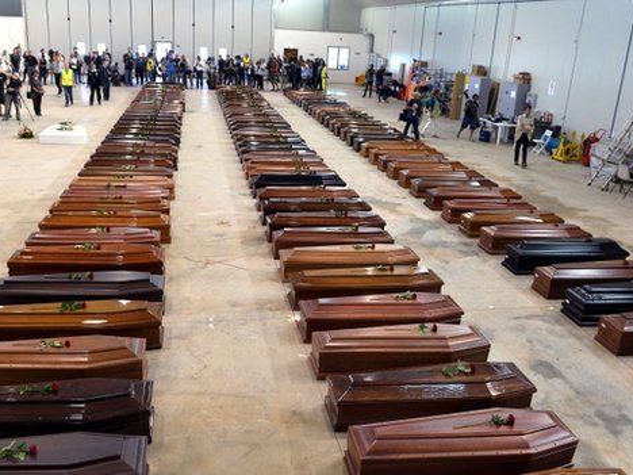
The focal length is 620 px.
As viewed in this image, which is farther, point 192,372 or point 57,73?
point 57,73

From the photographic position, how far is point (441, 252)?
844 centimetres

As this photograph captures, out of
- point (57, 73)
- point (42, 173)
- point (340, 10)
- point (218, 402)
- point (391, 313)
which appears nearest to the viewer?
point (218, 402)

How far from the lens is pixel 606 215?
1078 centimetres

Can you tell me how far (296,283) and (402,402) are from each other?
219 centimetres

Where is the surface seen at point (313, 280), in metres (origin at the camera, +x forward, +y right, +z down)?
(6.31, -0.03, 0.44)

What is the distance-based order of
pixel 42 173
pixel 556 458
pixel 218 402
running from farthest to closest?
pixel 42 173, pixel 218 402, pixel 556 458

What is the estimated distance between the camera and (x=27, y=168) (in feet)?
38.9

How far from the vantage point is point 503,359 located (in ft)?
18.8

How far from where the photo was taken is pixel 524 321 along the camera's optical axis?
6.54 meters

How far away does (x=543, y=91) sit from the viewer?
17.8 meters

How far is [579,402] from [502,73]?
16.7m

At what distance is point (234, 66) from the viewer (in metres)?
28.0

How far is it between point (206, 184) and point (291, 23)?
2645 cm

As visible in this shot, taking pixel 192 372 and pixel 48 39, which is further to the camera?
pixel 48 39

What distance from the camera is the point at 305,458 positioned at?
4.26m

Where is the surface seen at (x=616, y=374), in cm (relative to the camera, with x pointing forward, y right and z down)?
(561, 270, 123)

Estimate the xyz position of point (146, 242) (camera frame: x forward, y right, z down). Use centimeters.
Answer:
(703, -193, 6)

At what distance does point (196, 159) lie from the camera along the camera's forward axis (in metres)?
13.5

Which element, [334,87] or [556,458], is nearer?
[556,458]

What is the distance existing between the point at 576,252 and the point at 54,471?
6.58 meters

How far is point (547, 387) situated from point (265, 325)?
8.60 ft

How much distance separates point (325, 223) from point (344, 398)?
4.01m
